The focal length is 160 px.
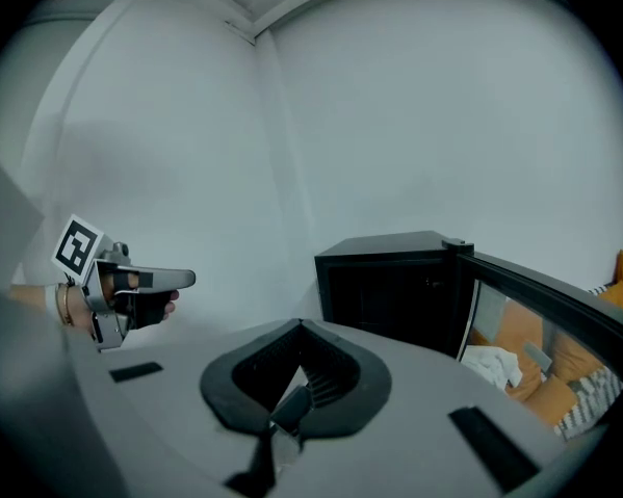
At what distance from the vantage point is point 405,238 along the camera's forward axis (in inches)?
19.59

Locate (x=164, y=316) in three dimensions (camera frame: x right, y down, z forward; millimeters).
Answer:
(-221, 106, 173)

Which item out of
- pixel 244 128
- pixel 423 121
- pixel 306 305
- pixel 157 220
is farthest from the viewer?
pixel 306 305

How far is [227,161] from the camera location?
1.819 feet

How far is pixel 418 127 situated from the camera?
1.574ft

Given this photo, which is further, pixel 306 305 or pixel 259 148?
pixel 306 305

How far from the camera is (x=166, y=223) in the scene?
369 millimetres

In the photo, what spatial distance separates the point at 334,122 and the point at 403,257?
70.6 cm

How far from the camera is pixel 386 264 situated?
1.183 ft

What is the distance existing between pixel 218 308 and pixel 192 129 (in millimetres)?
692

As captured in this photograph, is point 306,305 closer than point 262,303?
No

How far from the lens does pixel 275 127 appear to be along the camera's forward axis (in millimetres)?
727

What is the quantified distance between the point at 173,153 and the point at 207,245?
13.78 inches

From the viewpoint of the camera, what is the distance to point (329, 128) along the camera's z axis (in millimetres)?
651

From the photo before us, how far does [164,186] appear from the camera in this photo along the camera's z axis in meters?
0.355

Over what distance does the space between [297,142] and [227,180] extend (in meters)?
0.436

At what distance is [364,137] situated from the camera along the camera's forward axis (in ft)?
1.961

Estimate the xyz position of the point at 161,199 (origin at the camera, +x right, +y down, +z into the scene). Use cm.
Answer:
(-45.9, -15.2, 35.1)

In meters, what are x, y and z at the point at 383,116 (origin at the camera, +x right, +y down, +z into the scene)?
(0.324, -0.576, 0.533)

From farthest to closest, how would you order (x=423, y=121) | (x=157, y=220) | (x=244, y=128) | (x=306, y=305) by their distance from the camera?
(x=306, y=305)
(x=244, y=128)
(x=423, y=121)
(x=157, y=220)

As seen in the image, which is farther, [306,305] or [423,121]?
[306,305]

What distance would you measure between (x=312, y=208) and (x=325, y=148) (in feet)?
1.017

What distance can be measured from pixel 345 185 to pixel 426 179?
35.1cm
